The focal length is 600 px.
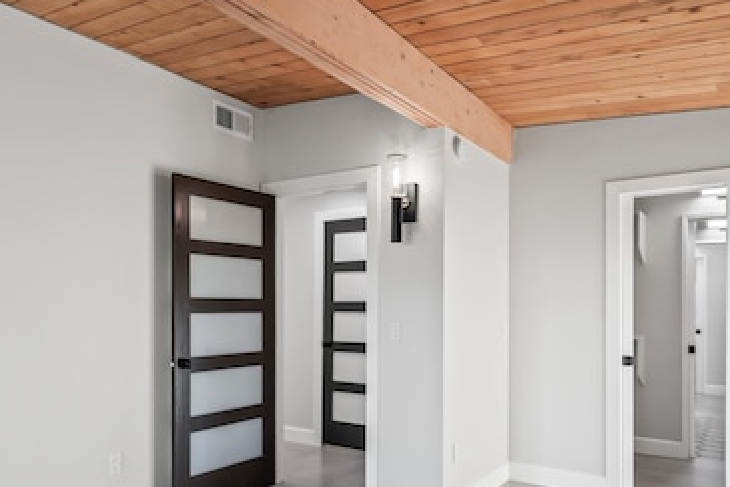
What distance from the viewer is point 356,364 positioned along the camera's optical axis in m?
5.47

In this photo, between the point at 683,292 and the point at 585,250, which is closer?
the point at 585,250

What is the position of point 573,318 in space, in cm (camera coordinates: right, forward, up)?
(149, 416, -54)

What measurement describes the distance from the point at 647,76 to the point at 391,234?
1708 millimetres

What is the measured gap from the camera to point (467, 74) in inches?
139

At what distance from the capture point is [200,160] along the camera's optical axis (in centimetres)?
405

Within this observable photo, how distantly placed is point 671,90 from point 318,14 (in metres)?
2.30

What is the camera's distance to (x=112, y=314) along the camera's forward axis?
345cm

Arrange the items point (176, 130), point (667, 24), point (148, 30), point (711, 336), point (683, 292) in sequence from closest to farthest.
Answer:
1. point (667, 24)
2. point (148, 30)
3. point (176, 130)
4. point (683, 292)
5. point (711, 336)

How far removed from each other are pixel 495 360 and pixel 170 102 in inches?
107

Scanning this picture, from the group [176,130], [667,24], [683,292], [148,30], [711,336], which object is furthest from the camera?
[711,336]

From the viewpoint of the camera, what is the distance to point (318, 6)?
247cm

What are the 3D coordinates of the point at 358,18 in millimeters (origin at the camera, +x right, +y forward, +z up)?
(-21, 2707, 954)

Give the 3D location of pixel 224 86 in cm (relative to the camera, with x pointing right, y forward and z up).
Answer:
(-90, 410, 100)

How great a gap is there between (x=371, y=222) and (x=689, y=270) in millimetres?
3074

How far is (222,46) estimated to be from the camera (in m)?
3.43

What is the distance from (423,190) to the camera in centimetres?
371

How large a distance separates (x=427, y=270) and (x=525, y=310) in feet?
3.69

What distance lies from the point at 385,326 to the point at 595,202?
1720mm

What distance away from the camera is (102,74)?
138 inches

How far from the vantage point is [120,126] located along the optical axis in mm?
3581

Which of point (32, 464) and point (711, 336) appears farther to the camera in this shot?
point (711, 336)
